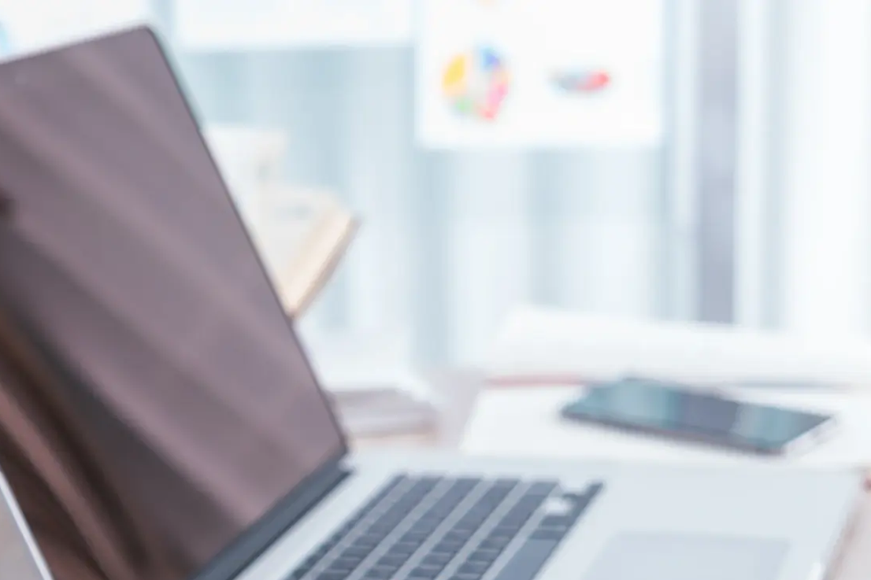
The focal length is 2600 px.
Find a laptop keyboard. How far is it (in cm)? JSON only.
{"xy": [418, 570], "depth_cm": 105.5}
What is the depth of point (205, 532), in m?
1.063
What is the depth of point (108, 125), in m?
1.147
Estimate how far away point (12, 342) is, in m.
1.010
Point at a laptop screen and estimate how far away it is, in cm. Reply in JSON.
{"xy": [97, 313], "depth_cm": 107.3}
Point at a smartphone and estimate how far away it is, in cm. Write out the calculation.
Position in the image: (699, 417)
Edges: (569, 404), (824, 434)
Size in pixels = √((824 - 569)² + (434 - 404)²) = 257 px
Physical size ≈ 12.6 cm
Distance = focal length · physical size / size in pixels = 2600 · 12.6 / 257 = 127.5 cm
